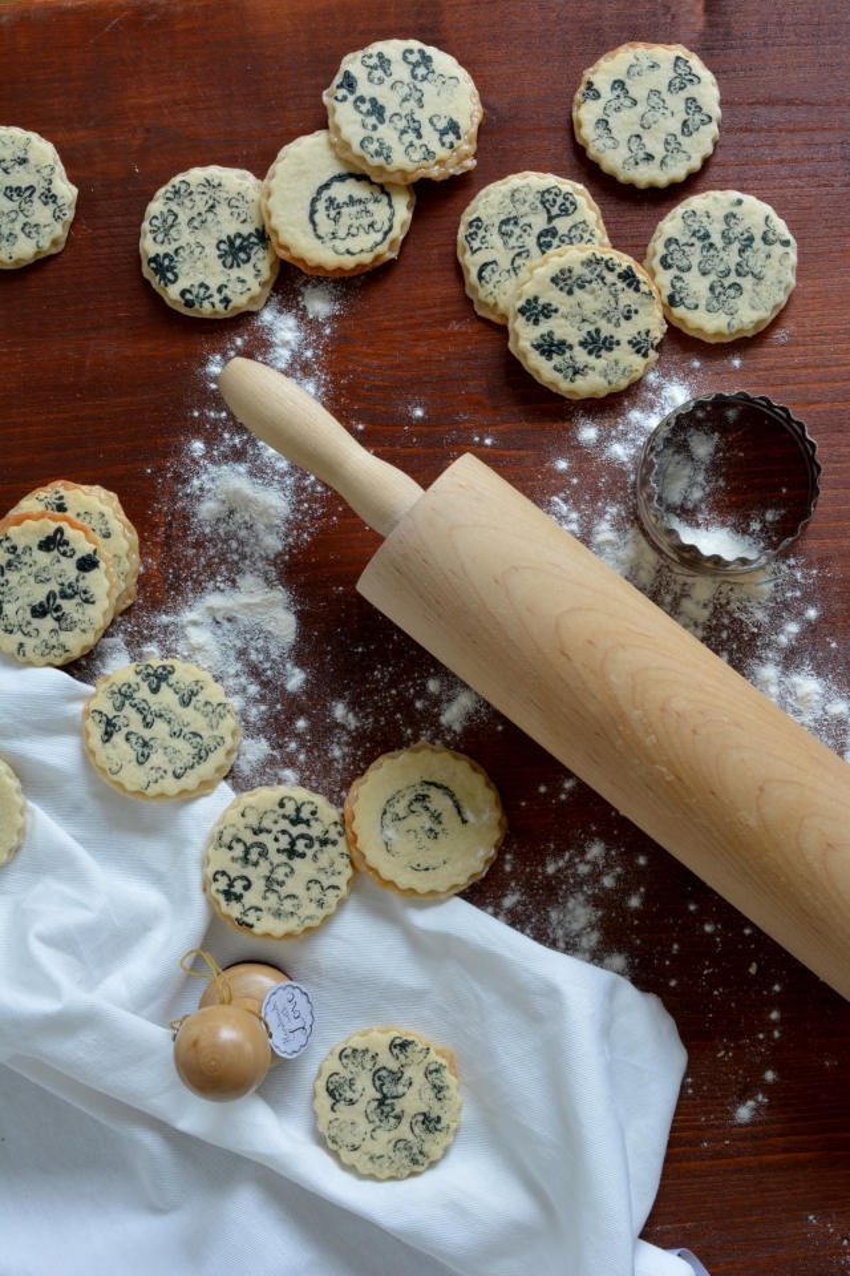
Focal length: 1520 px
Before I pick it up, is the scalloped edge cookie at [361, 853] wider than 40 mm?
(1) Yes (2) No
(1) Yes
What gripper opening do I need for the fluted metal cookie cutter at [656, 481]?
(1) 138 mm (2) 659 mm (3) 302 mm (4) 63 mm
(4) 63 mm
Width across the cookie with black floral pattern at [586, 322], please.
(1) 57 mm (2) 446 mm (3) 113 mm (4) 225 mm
(1) 57 mm
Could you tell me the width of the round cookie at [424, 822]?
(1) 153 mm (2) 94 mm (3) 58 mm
(3) 58 mm
